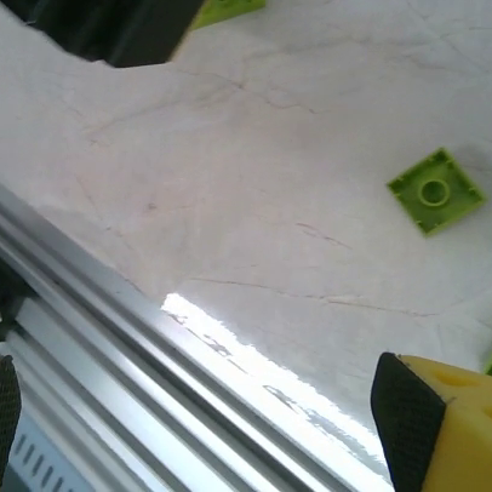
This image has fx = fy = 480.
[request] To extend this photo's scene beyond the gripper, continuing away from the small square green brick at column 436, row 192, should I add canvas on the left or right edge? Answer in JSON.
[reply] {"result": "left"}
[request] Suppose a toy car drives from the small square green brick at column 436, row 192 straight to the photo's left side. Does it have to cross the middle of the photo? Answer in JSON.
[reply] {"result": "yes"}
